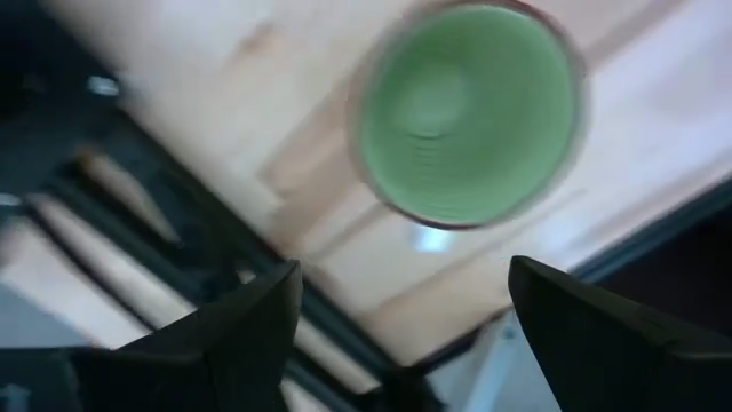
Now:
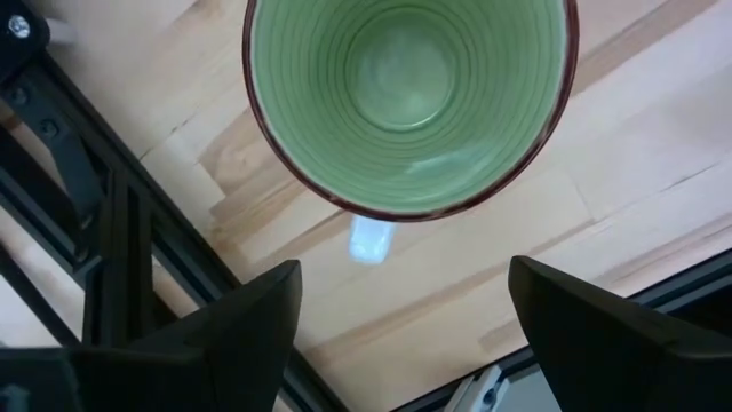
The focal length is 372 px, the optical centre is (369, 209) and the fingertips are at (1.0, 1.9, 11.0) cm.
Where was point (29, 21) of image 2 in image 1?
[115, 82]
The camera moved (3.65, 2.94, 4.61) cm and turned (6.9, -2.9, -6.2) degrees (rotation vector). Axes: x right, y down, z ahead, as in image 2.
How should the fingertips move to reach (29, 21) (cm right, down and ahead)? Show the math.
Match in image 1: (115, 82)
Lens distortion: small
Corrected for the turn = (115, 82) rotated by (-6.9, 2.9, 6.2) degrees = (162, 110)
Shift in x = 162 − 29 = 133 px
Pixels from centre = 162 − 369 = -207 px
Depth = (focal length × move right − pixels from centre × move ahead) ÷ shift = (372 × 3.65 − (-207) × 4.61) ÷ 133 = (1357.8 − (-954.27)) ÷ 133 = 2312.07 ÷ 133 = 17.4 cm
Right of the camera ≈ -16.1 cm
Down from the camera ≈ -8.9 cm
From the fingertips = (right, down, depth) − fingertips = (-16.1, -8.9, 17.4) − (1.0, 1.9, 11.0) = (-17.1, -10.8, 6.4) cm
Between the fingers? no
